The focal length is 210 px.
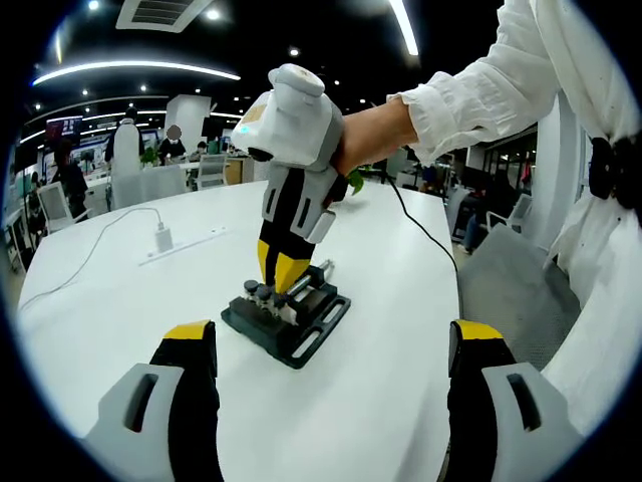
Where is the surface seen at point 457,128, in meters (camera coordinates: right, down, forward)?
(0.133, -0.111, 0.170)

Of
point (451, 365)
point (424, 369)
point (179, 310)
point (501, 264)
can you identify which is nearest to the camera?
point (451, 365)

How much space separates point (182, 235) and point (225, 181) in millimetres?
3104

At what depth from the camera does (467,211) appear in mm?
2612

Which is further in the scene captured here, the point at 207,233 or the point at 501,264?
the point at 207,233

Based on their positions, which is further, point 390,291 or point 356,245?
point 356,245

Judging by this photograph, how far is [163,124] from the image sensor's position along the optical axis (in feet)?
13.488

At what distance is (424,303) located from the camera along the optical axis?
339 millimetres

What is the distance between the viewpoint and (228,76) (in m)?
3.562

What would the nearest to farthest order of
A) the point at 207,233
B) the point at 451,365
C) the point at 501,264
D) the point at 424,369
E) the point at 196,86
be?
the point at 451,365 → the point at 424,369 → the point at 501,264 → the point at 207,233 → the point at 196,86

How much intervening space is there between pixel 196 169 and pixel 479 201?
14.601 ft

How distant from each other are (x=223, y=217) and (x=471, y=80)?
72.1 centimetres

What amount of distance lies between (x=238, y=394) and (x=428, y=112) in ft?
1.113

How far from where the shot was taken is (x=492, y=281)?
312mm

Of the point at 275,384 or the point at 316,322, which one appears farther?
the point at 316,322

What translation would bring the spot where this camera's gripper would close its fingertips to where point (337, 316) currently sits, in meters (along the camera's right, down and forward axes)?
(0.008, 0.059, 0.173)

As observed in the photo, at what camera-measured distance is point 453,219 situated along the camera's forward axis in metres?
2.775

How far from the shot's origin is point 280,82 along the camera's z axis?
11.4cm

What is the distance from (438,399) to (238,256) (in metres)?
0.437

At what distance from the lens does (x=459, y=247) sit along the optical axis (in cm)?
257.5

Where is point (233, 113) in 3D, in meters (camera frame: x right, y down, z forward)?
(-3.025, -3.795, 5.388)

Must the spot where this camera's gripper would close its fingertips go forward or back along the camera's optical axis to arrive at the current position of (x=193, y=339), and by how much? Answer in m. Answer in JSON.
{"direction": "back", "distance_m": 0.046}

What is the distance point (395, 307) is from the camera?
326 mm

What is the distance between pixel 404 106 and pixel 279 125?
4.96 inches

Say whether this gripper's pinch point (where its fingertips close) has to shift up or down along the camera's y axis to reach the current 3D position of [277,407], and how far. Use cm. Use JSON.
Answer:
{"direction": "down", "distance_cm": 11.1}

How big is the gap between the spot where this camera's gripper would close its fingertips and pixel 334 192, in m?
0.115

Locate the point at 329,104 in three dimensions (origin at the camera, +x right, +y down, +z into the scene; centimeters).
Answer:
(0.0, -10.3, 14.7)
